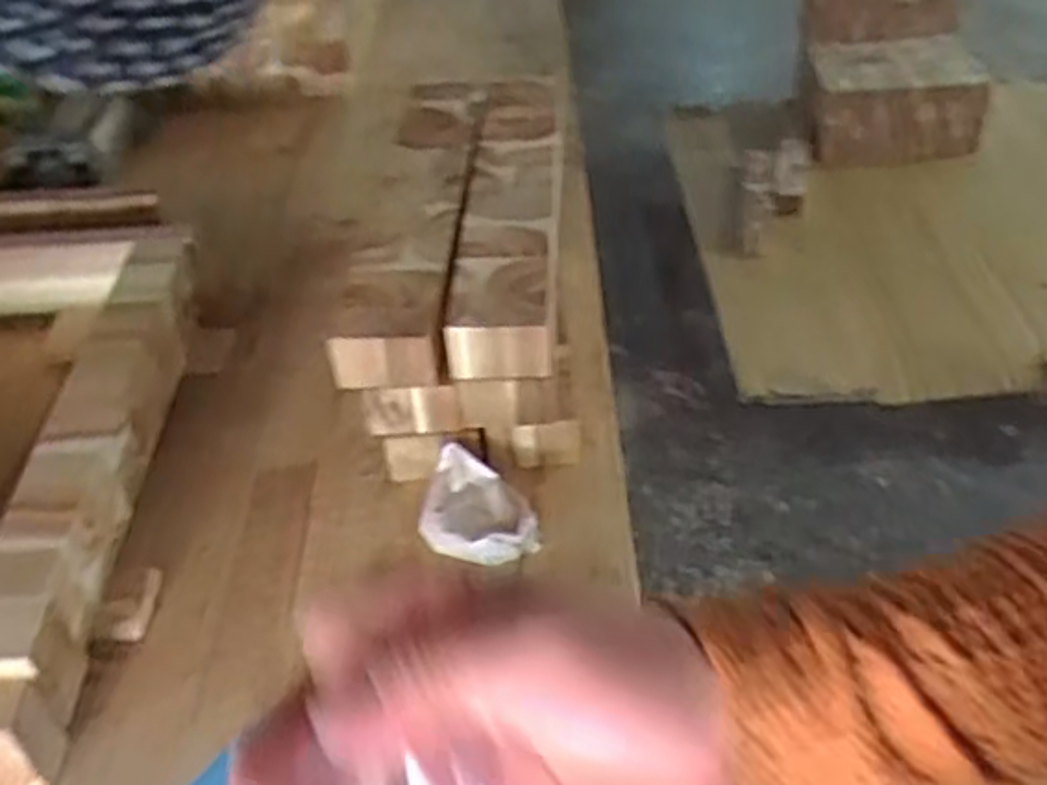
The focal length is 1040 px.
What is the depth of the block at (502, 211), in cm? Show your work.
Edge pixels: (510, 79), (496, 379)
True size ≈ 22.0 cm
Size in pixels = √((510 − 496)² + (379 − 79)²) = 300 px
Distance = focal length × true size ÷ size in pixels = 1040 × 22.0 ÷ 300 = 76.3 cm
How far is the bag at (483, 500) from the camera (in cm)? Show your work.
Edge pixels: (457, 442), (457, 559)
True size ≈ 7.5 cm
Size in pixels = 559 − 442 = 117 px
Distance = focal length × true size ÷ size in pixels = 1040 × 7.5 ÷ 117 = 66.7 cm
